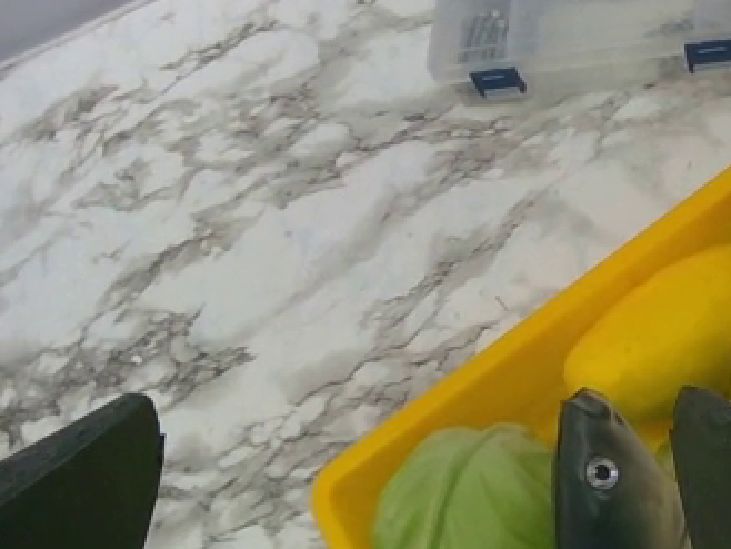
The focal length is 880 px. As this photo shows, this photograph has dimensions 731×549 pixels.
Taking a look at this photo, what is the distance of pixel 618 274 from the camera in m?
0.39

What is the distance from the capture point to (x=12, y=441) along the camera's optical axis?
0.61m

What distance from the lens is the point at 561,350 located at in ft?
1.32

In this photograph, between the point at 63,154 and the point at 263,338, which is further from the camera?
the point at 63,154

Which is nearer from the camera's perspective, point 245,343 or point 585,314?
point 585,314

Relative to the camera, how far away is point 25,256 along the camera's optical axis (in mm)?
674

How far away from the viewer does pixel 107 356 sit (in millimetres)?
596

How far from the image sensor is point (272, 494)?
49.9 centimetres

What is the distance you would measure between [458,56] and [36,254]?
0.36 metres

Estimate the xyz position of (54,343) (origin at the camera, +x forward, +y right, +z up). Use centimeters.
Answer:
(62.4, -21.4, -4.8)

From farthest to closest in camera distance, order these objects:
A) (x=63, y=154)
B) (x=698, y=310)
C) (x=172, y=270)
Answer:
(x=63, y=154) > (x=172, y=270) > (x=698, y=310)

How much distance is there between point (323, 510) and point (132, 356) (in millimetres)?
227

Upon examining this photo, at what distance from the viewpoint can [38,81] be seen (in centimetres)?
74.9

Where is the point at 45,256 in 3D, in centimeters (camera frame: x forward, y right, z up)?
(66.3, -23.3, 1.3)

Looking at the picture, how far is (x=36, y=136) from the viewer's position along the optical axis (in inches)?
28.38

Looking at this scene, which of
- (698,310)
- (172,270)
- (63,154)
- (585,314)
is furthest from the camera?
(63,154)

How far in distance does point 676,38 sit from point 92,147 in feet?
1.45

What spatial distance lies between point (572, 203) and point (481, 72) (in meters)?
0.09

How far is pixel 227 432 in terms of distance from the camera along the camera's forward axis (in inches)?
20.84

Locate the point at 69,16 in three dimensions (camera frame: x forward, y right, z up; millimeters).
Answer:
(749, -242, 212)

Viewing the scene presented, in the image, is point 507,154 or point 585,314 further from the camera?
point 507,154

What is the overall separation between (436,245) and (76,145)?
0.33 metres

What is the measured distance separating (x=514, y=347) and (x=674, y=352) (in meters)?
0.07
